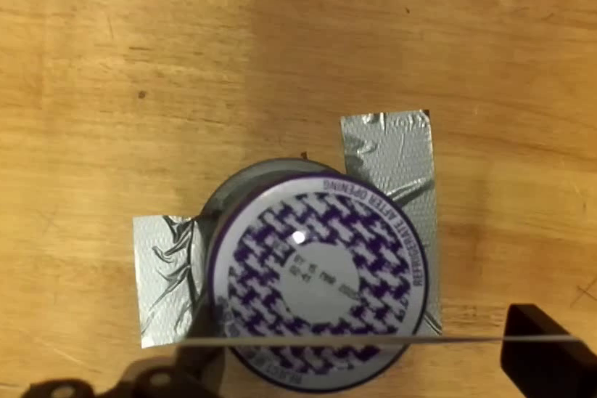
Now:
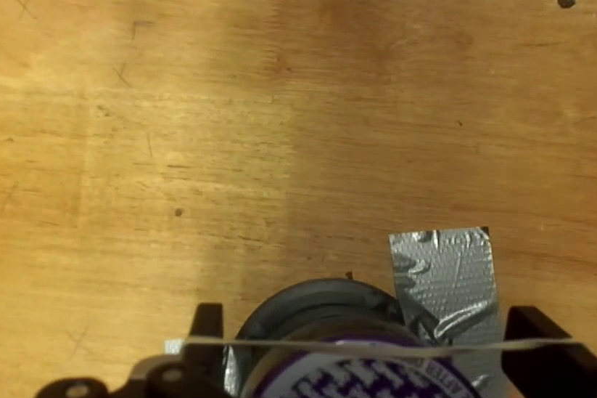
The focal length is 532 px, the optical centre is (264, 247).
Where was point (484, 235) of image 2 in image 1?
[426, 118]
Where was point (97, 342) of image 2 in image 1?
[68, 219]
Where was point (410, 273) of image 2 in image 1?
[359, 153]
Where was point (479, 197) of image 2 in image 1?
[422, 82]
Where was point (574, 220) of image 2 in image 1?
[504, 104]
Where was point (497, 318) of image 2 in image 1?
[433, 194]
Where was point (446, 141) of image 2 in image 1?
[394, 28]
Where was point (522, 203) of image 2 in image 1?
[460, 88]
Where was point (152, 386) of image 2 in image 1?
on the gripper
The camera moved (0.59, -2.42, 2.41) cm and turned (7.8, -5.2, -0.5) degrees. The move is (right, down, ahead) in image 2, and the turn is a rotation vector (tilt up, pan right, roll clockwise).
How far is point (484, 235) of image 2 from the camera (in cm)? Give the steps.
In image 1: (426, 118)
Lens distortion: small
Corrected for the turn = (426, 118) rotated by (-7.8, 5.2, 0.5) degrees = (477, 191)
Parallax in y = 191 - 235 = -44 px
Pixels from centre = 191 - 247 = -56 px
Depth = (focal length * move down - pixels from centre * move ahead) / parallax = (532 * (-2.42) - (-56) * 2.41) / (-44) = (-1287.44 - (-134.96)) / (-44) = -1152.48 / (-44) = 26.2 cm
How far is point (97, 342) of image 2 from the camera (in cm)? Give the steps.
In image 1: (68, 219)
Lens distortion: small
Corrected for the turn = (68, 219) rotated by (-7.8, 5.2, 0.5) degrees = (121, 290)
Parallax in y = 290 - 342 = -52 px
Pixels from centre = 290 - 247 = 43 px
Depth = (focal length * move down - pixels from centre * move ahead) / parallax = (532 * (-2.42) - 43 * 2.41) / (-52) = (-1287.44 - 103.63) / (-52) = -1391.07 / (-52) = 26.8 cm
